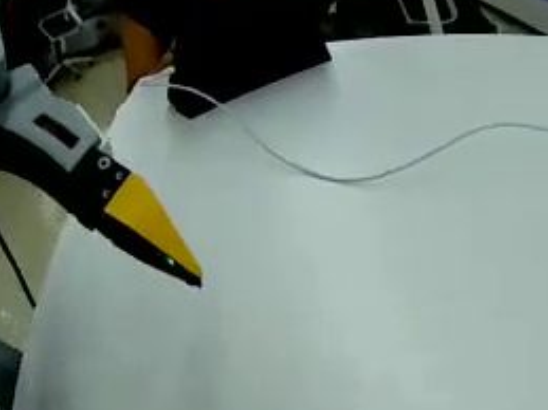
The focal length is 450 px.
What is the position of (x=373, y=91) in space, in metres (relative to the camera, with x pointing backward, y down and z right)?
(-0.512, -0.136, 0.112)

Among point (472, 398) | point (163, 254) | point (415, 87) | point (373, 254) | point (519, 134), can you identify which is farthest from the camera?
point (415, 87)

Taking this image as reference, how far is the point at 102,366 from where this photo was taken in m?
0.264

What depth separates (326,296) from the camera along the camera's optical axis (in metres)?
0.274

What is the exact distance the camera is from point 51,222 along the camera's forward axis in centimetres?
196.2

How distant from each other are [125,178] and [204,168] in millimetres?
253

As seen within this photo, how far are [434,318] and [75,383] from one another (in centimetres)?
23.7

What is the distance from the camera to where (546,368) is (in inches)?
7.81

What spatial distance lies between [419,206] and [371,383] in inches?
6.21

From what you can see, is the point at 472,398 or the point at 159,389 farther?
the point at 159,389

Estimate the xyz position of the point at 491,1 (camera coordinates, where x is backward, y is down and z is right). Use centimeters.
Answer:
(-379.9, -215.3, 201.2)

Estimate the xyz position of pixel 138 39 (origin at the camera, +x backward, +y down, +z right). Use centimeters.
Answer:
(-73.8, -29.0, -26.0)

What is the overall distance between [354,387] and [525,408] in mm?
93

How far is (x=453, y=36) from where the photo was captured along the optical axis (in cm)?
67.6

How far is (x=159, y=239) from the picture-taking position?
0.166 metres

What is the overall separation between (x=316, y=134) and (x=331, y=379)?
0.273m

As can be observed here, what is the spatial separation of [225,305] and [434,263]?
0.465ft

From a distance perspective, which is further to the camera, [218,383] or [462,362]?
[218,383]

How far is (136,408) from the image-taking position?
236mm

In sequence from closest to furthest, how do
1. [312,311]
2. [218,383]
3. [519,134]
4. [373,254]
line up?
[218,383]
[312,311]
[373,254]
[519,134]

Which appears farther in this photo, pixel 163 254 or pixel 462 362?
pixel 462 362

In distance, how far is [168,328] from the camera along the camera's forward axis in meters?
0.279

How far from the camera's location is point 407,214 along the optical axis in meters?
0.323
